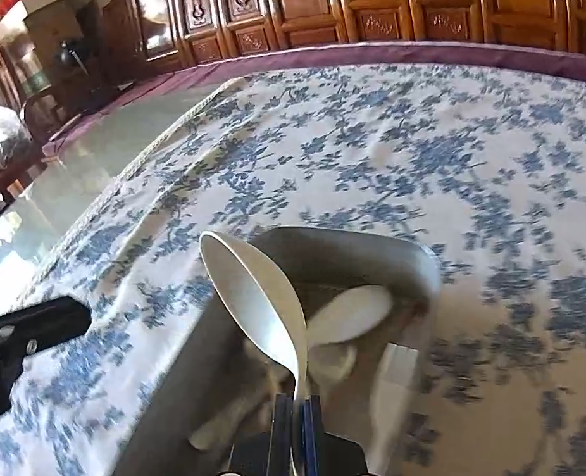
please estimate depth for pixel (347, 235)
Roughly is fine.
About 23 cm
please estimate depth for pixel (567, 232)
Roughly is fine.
About 26 cm
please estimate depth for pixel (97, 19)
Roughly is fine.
About 160 cm
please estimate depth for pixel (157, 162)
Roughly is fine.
About 53 cm
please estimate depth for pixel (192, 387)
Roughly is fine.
About 21 cm
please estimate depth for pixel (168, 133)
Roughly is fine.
About 59 cm
